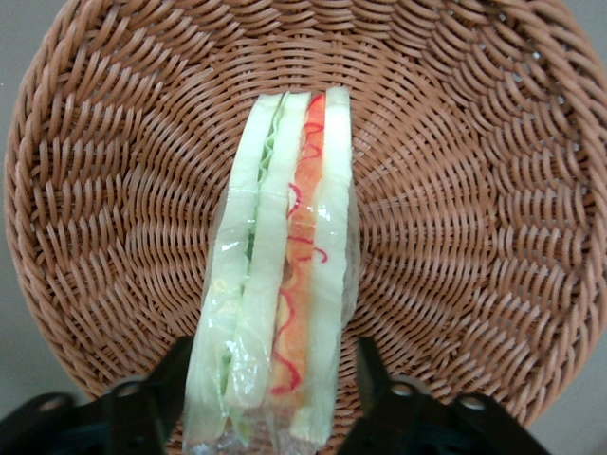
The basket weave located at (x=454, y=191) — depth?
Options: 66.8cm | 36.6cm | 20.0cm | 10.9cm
20.0cm
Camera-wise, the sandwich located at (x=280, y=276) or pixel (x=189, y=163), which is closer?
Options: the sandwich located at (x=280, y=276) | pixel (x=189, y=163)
the sandwich located at (x=280, y=276)
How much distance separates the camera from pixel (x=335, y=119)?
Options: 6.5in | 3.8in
6.5in
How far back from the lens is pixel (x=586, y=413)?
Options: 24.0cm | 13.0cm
24.0cm
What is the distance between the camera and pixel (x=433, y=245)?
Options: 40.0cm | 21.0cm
21.0cm
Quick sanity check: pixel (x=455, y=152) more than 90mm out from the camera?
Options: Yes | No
Yes
